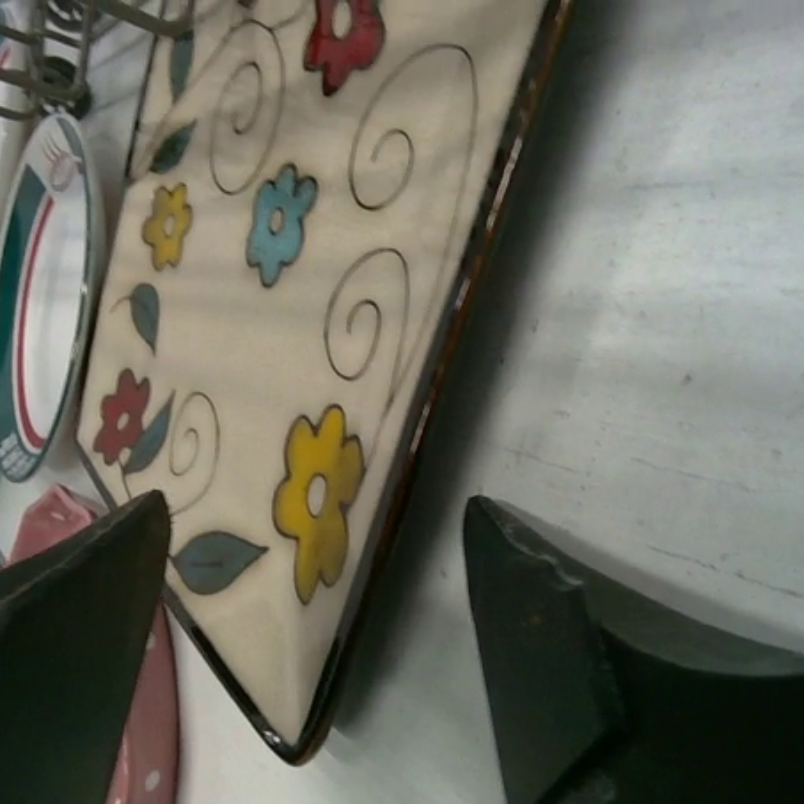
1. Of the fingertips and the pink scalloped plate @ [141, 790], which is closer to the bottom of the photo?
the pink scalloped plate @ [141, 790]
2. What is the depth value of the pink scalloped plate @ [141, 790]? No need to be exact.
24 cm
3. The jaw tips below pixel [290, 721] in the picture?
no
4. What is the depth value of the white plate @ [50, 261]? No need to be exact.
42 cm
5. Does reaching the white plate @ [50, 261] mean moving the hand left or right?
left
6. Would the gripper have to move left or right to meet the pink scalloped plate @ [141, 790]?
left
